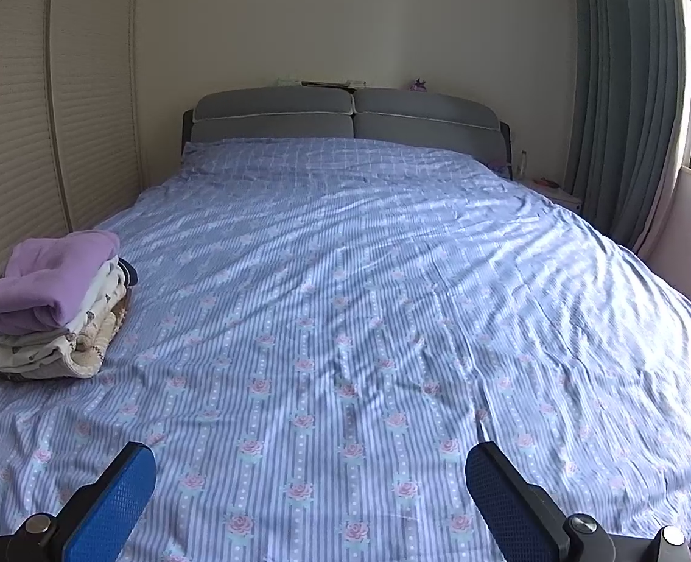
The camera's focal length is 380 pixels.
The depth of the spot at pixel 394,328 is 21 in.
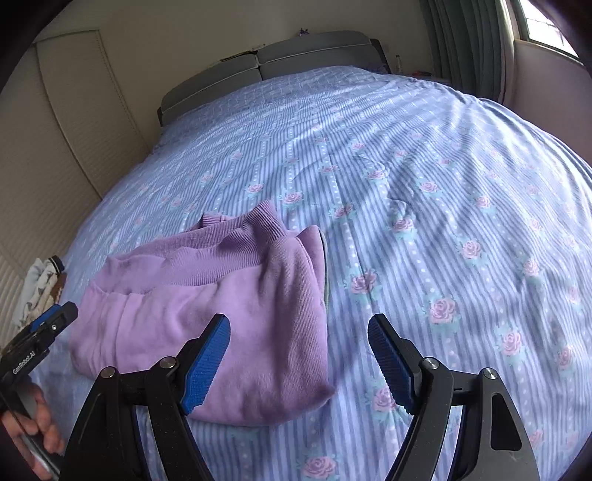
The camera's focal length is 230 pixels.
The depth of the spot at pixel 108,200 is 26 in.
